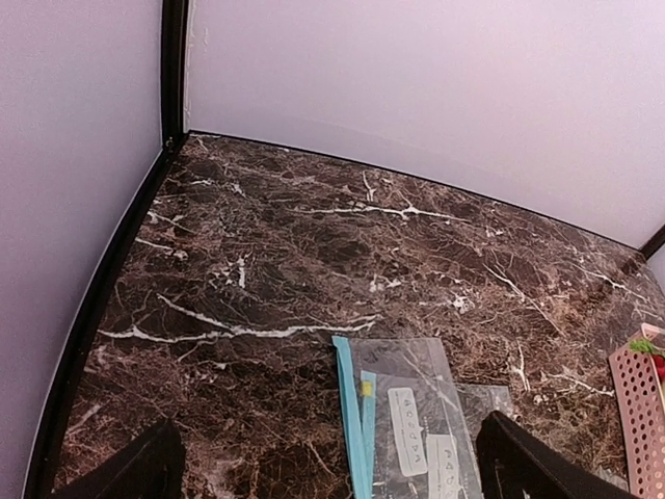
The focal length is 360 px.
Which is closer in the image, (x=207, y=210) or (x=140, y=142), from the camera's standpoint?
(x=207, y=210)

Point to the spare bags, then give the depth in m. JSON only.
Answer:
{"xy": [415, 417], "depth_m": 0.308}

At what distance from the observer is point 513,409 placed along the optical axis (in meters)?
0.338

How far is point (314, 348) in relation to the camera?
1.108 feet

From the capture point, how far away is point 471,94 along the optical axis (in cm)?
48.8

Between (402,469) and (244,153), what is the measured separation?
1.491 feet

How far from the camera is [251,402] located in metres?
0.289

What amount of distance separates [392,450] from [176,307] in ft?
0.807

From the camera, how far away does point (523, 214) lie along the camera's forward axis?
23.69 inches

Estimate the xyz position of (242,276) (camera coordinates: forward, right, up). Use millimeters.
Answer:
(373, -86, -27)

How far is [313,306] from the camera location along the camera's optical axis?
14.58 inches

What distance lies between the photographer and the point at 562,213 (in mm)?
647

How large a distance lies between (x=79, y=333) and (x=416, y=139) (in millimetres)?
542

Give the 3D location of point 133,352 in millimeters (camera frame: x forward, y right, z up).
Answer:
(287, -175, -94)

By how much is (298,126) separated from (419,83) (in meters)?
0.201

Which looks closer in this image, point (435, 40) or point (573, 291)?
point (435, 40)

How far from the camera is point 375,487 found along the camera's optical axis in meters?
0.257

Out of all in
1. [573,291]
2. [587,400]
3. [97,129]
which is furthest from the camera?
[573,291]
